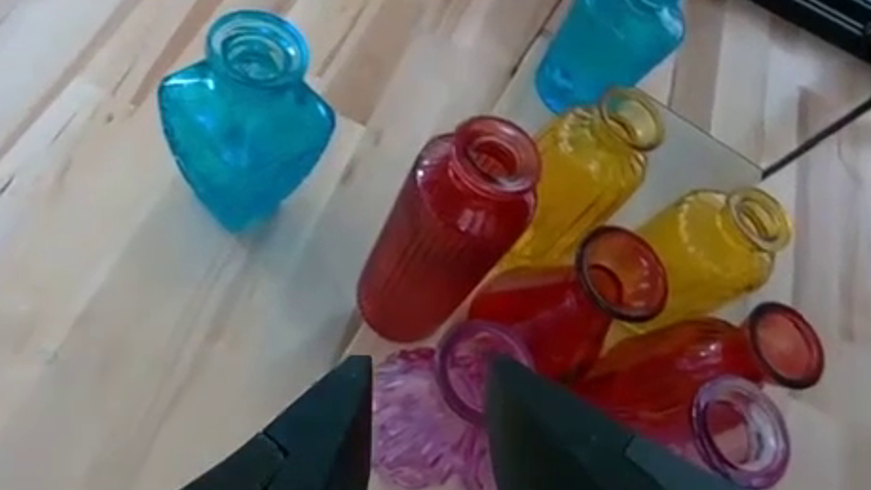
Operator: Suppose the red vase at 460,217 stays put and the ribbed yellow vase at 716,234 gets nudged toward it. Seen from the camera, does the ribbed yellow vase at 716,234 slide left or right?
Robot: left
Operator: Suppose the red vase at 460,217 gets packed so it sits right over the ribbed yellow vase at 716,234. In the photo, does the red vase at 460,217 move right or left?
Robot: right
